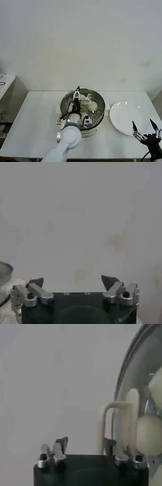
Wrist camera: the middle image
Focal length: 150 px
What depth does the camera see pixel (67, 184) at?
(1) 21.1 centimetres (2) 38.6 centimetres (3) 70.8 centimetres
3
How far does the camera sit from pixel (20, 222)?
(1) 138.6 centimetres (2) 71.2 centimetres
2
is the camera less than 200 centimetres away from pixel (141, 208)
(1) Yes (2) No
1
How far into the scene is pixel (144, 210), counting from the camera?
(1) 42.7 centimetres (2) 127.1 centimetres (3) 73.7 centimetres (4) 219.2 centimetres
3
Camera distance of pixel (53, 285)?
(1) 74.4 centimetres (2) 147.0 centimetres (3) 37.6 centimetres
1
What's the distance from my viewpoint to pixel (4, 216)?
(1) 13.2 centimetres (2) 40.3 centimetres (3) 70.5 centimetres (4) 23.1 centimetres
3
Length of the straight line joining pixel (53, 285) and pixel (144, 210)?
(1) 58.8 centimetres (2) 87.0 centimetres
1
